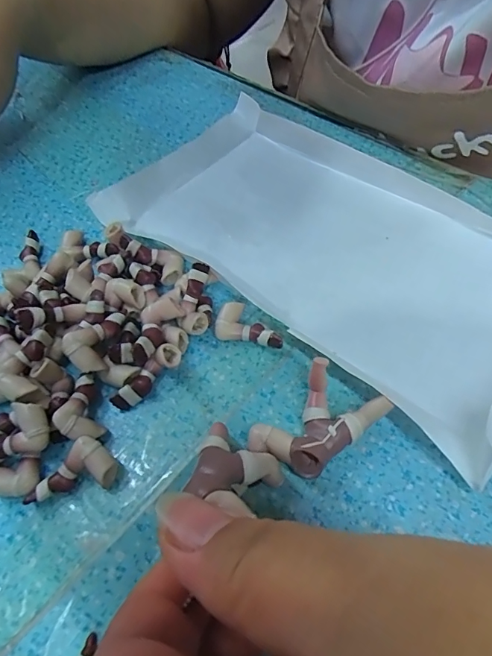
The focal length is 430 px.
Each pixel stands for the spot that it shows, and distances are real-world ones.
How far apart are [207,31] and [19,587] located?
37.8cm

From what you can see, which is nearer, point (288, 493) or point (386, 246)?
point (288, 493)

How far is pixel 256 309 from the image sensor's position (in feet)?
0.58

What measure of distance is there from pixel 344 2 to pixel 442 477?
0.835 feet

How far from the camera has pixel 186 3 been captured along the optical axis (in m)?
0.30

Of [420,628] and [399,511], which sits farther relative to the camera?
[399,511]

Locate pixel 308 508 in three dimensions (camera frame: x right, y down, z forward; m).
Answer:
(0.020, 0.057, 0.134)

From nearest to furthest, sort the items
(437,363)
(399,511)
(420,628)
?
(420,628) → (399,511) → (437,363)

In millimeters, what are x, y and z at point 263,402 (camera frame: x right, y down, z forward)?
(6, 27, 152)

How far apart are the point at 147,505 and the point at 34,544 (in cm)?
3.6

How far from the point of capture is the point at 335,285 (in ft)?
0.57

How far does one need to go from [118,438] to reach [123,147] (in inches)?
6.74

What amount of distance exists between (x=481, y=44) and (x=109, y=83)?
22.0 centimetres

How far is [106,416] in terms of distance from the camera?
15.5cm

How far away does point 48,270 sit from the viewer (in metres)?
0.17

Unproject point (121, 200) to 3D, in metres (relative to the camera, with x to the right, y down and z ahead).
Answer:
(-0.059, -0.060, 0.201)

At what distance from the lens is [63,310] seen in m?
0.16

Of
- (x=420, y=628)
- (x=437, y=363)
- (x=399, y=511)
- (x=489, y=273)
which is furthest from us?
(x=489, y=273)

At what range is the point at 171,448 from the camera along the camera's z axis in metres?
0.15

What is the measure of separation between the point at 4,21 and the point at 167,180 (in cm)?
10.6

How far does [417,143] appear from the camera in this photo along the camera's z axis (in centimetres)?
22.3

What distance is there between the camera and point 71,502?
0.14m

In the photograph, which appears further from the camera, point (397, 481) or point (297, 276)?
point (297, 276)
